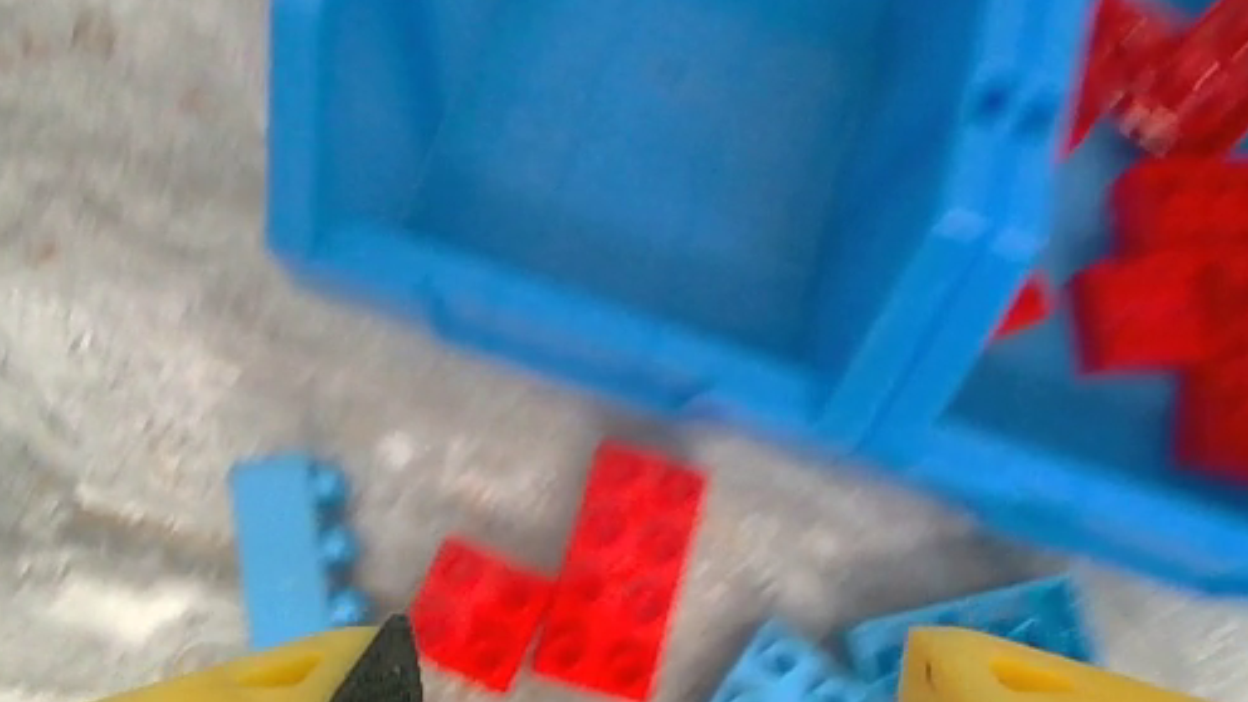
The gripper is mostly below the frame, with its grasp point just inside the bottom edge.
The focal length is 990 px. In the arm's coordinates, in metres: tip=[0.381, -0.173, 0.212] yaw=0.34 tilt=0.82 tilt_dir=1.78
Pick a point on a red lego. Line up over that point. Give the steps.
Red lego: pixel (617, 585)
Going straight down, the gripper lands at: (560, 688)
Offset right in the image ≈ 0.014 m
Offset up in the image ≈ 0.026 m
Image right, in the arm's axes = (cos(yaw), sin(yaw)) = (cos(0.34), sin(0.34)) = (0.943, 0.333)
Image up, in the arm's axes = (-sin(yaw), cos(yaw)) = (-0.333, 0.943)
Move = offset right × image right + offset up × image up = 0.014 × (0.943, 0.333) + 0.026 × (-0.333, 0.943) = (0.005, 0.029) m
Target = tip + move = (0.381, -0.173) + (0.005, 0.029) = (0.386, -0.144) m
Distance to move = √(0.005² + 0.029²) = 0.029 m
Lined up already (within 0.02 m)? 0.029 ≥ 0.02, so no
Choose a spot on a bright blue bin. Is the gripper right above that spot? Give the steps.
Bright blue bin: pixel (680, 8)
Going straight down, the gripper lands at: (560, 688)
Offset right in the image ≈ 0.036 m
Offset up in the image ≈ 0.214 m
Image right, in the arm's axes = (cos(yaw), sin(yaw)) = (cos(0.34), sin(0.34)) = (0.943, 0.333)
Image up, in the arm's axes = (-sin(yaw), cos(yaw)) = (-0.333, 0.943)
Move = offset right × image right + offset up × image up = 0.036 × (0.943, 0.333) + 0.214 × (-0.333, 0.943) = (-0.037, 0.214) m
Target = tip + move = (0.381, -0.173) + (-0.037, 0.214) = (0.344, 0.041) m
Distance to move = √((-0.037)² + 0.214²) = 0.217 m
Lined up (within 0.02 m)? 0.217 ≥ 0.02, so no
